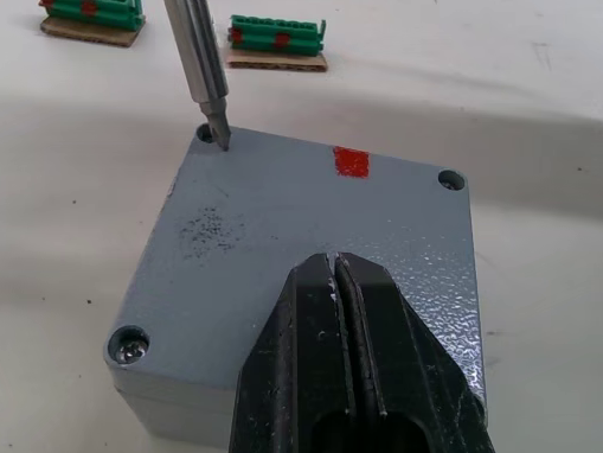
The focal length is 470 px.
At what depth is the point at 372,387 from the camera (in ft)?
0.20

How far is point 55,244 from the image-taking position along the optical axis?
0.512 ft

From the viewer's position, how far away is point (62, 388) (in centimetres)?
12.9

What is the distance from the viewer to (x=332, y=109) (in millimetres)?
221

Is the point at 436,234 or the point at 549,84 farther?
the point at 549,84

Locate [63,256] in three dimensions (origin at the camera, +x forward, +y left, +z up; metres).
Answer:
(0.154, 0.080, -0.010)

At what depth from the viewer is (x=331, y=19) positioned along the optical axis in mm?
269

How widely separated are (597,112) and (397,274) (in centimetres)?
21.9

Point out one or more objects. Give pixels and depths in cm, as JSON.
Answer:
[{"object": "lid", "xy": [300, 222], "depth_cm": 11.0}]

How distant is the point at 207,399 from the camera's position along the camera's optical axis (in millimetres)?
91

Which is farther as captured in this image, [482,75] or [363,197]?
[482,75]

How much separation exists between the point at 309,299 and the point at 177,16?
6.5 cm

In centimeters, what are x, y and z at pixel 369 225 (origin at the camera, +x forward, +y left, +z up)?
(11.3, -1.6, 0.0)

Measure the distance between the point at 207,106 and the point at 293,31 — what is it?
0.447 ft

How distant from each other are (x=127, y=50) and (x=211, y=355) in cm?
18.9

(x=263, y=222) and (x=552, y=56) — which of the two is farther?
(x=552, y=56)

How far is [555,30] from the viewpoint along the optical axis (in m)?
0.31

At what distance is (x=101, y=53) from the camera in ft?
0.72
